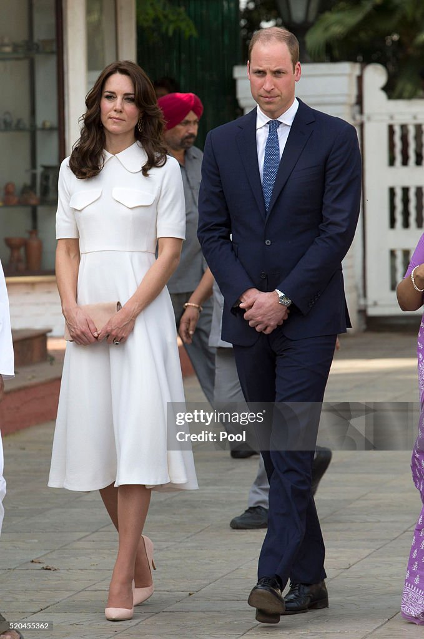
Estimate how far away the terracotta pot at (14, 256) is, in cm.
2310.9
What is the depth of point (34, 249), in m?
23.172
